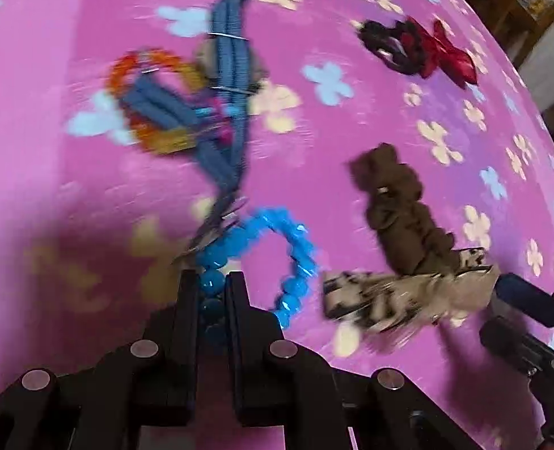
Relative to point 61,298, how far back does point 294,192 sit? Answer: Roughly 63mm
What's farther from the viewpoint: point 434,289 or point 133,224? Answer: Point 434,289
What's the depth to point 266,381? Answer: Roughly 77mm
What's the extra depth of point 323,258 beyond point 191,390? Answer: Roughly 99mm
